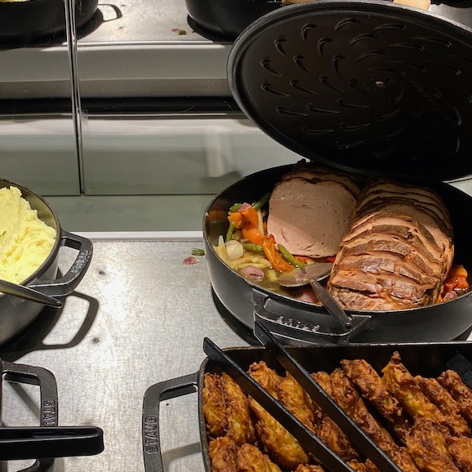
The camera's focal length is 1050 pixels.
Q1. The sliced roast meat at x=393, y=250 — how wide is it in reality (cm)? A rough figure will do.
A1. 12

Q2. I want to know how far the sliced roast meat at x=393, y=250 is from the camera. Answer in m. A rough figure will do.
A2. 0.93

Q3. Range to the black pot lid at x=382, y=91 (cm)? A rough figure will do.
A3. 96

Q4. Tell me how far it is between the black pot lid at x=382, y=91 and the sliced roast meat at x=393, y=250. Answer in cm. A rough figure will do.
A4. 15

